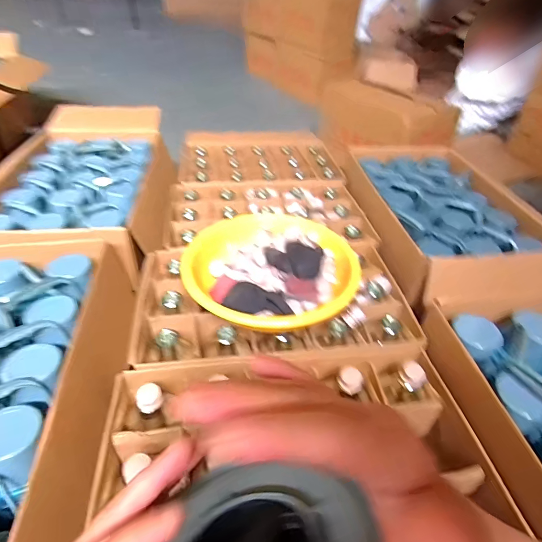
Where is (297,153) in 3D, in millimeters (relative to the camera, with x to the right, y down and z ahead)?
(105, -468, 1450)

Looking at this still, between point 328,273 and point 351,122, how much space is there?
1.547 meters

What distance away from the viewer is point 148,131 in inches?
54.14

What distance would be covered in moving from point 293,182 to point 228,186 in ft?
0.724

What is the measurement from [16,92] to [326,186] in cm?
190.8

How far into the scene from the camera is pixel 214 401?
0.472 ft

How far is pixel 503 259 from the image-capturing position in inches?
37.79

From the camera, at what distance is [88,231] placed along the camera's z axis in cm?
88.1

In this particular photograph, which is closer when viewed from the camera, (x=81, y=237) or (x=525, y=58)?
(x=81, y=237)

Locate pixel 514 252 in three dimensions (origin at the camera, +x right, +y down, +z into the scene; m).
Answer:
(0.623, -0.047, 0.933)

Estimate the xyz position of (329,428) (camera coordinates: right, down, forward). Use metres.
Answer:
(0.020, 0.055, 0.128)

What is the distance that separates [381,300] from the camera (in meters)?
0.889

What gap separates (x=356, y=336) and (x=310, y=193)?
0.559 m

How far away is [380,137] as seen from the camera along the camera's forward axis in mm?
1847

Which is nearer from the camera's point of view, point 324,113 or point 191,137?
point 191,137

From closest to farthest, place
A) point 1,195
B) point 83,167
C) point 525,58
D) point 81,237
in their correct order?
point 81,237, point 1,195, point 83,167, point 525,58

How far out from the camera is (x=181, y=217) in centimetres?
109.5

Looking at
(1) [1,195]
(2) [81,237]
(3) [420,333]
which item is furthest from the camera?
(1) [1,195]

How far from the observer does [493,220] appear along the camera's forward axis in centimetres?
107.4

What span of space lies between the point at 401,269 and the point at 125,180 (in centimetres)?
85.2

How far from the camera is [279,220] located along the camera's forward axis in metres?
0.903

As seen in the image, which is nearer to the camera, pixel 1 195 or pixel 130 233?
pixel 130 233

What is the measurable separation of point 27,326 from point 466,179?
124.3 centimetres
